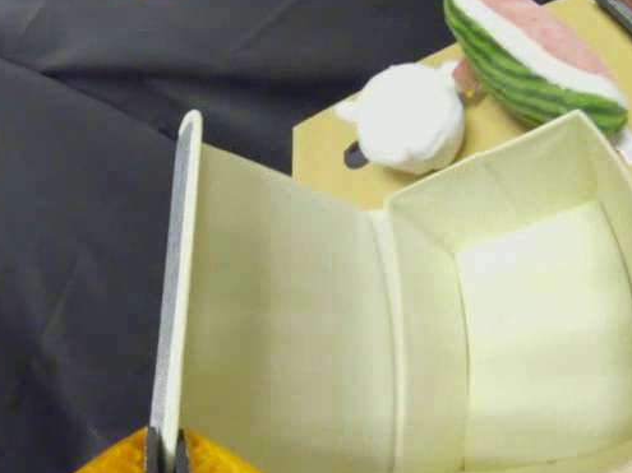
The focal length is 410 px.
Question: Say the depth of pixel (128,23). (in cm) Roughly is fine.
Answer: Somewhere near 62 cm.

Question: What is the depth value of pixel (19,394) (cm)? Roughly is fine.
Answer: Pixel (19,394) sits about 56 cm away.

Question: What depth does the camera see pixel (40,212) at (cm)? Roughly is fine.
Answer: About 65 cm.

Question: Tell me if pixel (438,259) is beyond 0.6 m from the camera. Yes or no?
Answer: No.

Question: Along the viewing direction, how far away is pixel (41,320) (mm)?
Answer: Maybe 621 mm.

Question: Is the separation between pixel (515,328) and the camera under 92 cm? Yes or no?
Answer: Yes.

